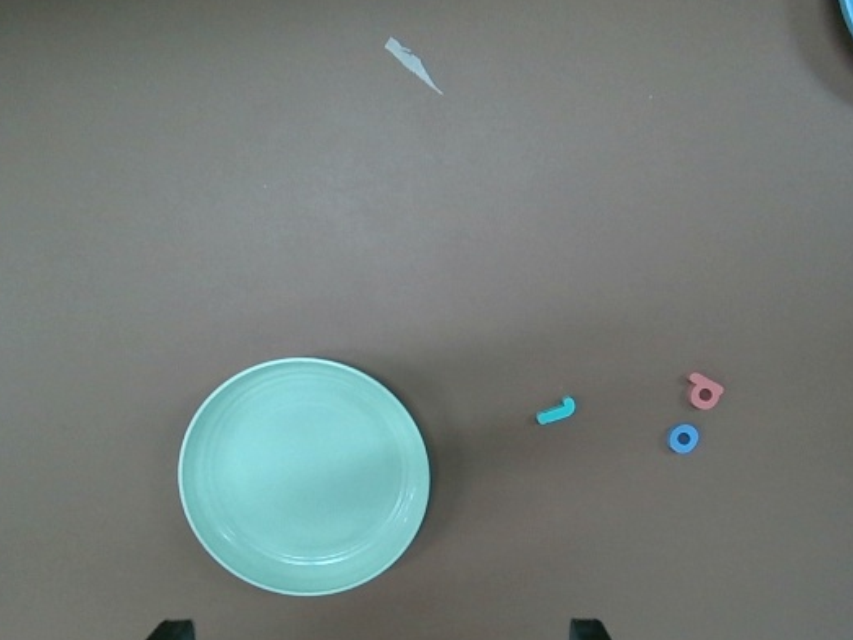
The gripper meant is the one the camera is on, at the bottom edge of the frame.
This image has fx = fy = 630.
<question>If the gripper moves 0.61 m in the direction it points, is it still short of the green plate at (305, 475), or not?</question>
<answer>No.</answer>
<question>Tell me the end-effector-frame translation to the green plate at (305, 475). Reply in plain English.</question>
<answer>Measured from the fingertips in gripper coordinates, the green plate at (305, 475) lies 9 cm to the left, 4 cm down and 35 cm forward.</answer>
